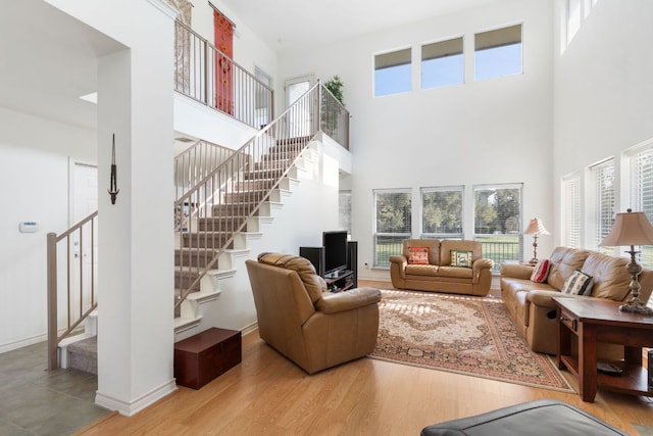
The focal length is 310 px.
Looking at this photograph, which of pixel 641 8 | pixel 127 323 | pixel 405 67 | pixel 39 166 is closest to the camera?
pixel 127 323

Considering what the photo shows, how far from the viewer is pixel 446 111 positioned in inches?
258

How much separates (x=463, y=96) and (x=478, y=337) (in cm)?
494

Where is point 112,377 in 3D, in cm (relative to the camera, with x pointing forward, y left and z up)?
(221, 151, -112)

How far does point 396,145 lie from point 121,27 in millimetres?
5654

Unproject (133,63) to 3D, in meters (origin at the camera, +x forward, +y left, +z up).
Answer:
(2.17, 1.34, 1.07)

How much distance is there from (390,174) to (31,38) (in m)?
5.96

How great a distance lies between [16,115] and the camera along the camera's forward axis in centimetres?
334

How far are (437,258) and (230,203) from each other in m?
3.97

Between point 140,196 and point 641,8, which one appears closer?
point 140,196

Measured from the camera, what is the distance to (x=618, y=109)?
3.41 m

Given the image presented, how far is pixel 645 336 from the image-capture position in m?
2.15

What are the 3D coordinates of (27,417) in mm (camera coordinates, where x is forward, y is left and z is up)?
(2098, 2007, -1333)

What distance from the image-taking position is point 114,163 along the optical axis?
2203mm

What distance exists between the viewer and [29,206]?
11.3ft

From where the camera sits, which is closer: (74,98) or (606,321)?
(606,321)

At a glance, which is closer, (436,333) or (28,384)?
(28,384)

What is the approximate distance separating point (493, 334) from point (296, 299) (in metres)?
2.49

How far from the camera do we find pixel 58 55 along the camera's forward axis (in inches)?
88.7

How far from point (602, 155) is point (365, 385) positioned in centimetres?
395

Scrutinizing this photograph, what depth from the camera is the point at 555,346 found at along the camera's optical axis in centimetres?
299

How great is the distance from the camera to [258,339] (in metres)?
3.53

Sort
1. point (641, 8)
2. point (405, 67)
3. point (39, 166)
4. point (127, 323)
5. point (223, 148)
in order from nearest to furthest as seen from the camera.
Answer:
point (127, 323) < point (641, 8) < point (39, 166) < point (223, 148) < point (405, 67)
